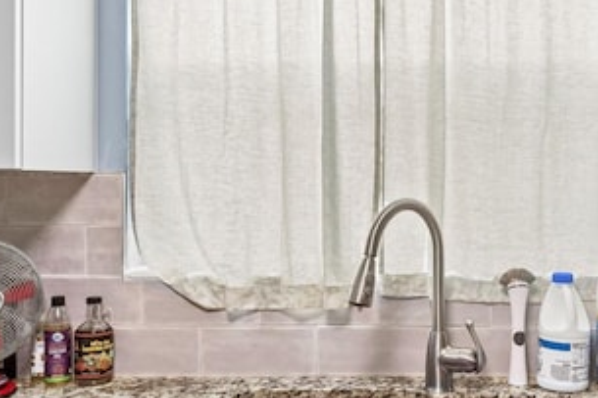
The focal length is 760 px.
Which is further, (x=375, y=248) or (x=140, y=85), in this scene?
(x=140, y=85)

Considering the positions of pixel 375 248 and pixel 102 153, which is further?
pixel 102 153

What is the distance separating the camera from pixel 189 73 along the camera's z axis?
180cm

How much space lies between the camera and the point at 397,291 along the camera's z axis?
1.74 metres

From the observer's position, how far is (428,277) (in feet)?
5.65

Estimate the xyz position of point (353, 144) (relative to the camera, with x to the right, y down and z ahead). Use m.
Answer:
(0.13, -0.13, 1.75)

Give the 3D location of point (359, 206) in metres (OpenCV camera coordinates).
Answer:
(0.14, 0.02, 1.75)

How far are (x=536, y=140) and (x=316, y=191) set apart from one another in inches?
20.4

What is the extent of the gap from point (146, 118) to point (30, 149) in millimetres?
349

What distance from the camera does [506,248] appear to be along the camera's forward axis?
169cm

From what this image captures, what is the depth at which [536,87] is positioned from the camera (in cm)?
167

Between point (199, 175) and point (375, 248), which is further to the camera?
point (199, 175)

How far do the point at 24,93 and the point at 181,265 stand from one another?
20.8 inches

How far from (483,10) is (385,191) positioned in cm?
47

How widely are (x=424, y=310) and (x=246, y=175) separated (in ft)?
1.69

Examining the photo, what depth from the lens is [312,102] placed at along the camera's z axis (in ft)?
5.76

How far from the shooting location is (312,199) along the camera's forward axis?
1764mm

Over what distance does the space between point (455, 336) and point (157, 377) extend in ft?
2.26

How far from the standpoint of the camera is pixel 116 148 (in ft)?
6.05

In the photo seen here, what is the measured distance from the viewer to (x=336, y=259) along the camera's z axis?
5.79 feet

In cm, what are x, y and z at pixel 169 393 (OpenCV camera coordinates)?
(-27, 41, 168)
